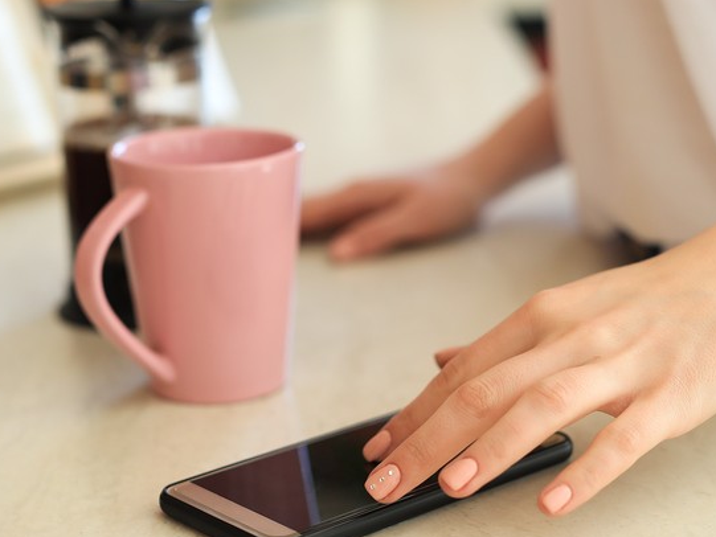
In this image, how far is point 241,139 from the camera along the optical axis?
69 cm

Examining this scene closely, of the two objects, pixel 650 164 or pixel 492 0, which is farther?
pixel 492 0

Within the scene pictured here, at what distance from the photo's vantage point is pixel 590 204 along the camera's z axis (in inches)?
36.2

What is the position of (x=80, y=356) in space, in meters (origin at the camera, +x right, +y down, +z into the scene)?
(-0.16, 0.05, 0.74)

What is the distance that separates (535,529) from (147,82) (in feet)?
1.20

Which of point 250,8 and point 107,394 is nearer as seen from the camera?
point 107,394

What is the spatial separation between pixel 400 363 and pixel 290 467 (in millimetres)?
165

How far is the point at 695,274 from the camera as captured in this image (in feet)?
1.91

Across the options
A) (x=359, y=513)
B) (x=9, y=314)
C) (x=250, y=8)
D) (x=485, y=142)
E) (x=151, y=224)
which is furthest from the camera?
(x=250, y=8)

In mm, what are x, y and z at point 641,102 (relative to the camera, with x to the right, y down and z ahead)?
(178, -104, 822)

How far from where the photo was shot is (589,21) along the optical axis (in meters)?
0.89

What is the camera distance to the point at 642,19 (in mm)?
818

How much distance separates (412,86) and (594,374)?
3.22ft

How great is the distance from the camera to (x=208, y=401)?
67 centimetres

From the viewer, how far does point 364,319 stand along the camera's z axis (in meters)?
0.79

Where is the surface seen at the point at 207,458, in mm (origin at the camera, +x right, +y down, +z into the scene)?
(-71, 89, 608)

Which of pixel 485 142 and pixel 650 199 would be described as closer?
pixel 650 199

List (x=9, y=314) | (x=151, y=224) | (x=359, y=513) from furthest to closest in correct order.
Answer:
1. (x=9, y=314)
2. (x=151, y=224)
3. (x=359, y=513)

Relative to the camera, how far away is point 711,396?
56 centimetres

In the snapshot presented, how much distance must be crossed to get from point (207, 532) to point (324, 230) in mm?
454

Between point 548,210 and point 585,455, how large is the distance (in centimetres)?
52

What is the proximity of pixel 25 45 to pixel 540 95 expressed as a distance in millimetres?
427

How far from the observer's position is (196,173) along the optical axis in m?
0.61
